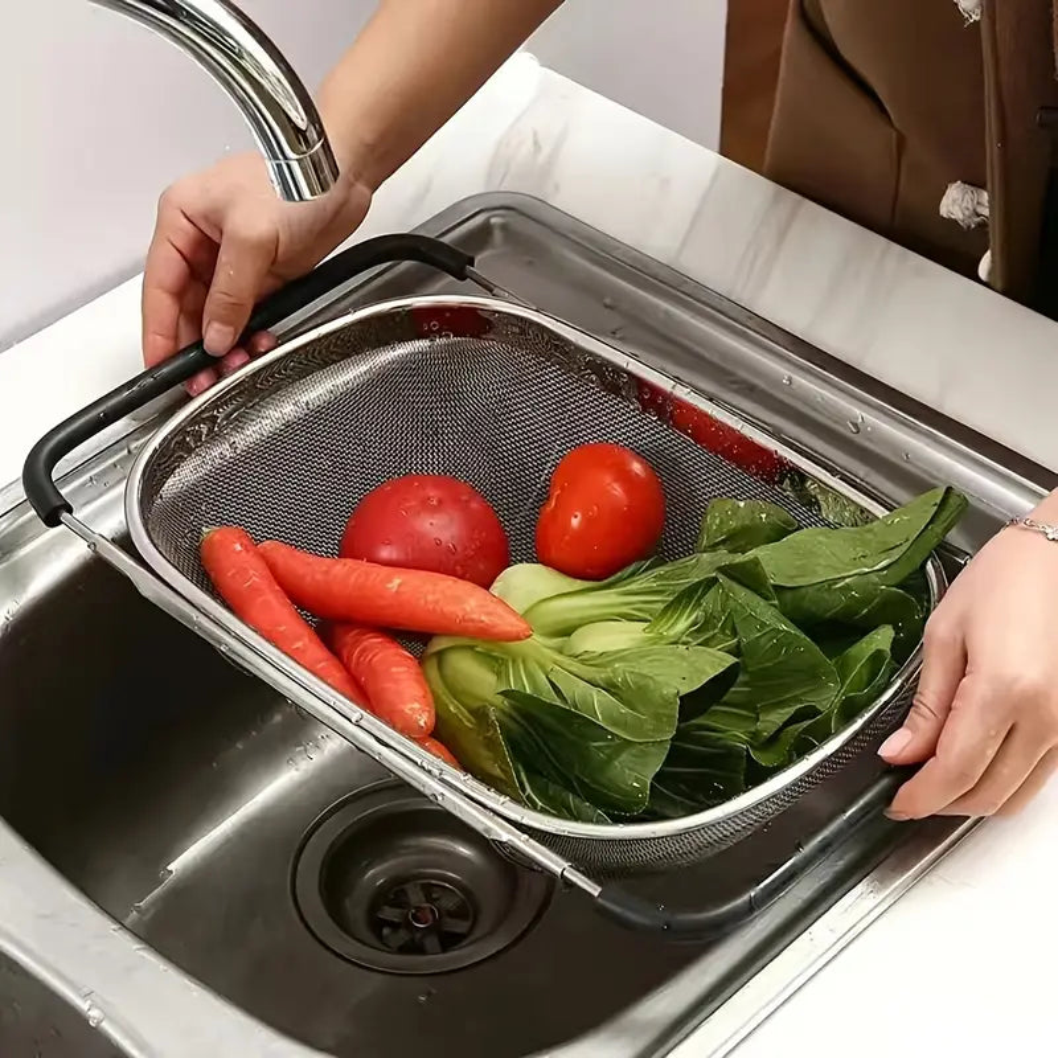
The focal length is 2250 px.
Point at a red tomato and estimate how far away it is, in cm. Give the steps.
Location: (429, 529)
Edges: (351, 516), (507, 542)
Span in the image = √((507 − 351)² + (542 − 516)²) = 158 px
Real span ≈ 7.8 cm
Distance from the camera = focal length × real span / span in the image = 2250 × 7.8 / 158 = 111.1 cm
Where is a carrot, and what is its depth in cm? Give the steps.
Location: (390, 597)
Edges: (269, 568), (530, 628)
Span in the image = √((530 − 269)² + (628 − 568)²) = 268 px
Real span ≈ 12.7 cm
Distance from the camera = focal length × real span / span in the image = 2250 × 12.7 / 268 = 106.6 cm
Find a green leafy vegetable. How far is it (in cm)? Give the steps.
Location: (689, 660)
Edges: (455, 751), (963, 509)
Span in the image = √((963 − 455)² + (751 − 509)²) = 563 px
Real span ≈ 25.2 cm
Distance from the camera = focal length × real span / span in the image = 2250 × 25.2 / 563 = 100.7 cm
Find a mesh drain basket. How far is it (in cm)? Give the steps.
Location: (488, 442)
Edges: (184, 356), (892, 786)
Span in the image = √((892 − 184)² + (786 − 356)²) = 828 px
Real span ≈ 41.6 cm
Distance from the camera = focal length × real span / span in the image = 2250 × 41.6 / 828 = 113.0 cm
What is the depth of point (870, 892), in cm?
96.5
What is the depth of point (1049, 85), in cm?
109.4
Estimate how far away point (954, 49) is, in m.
1.166
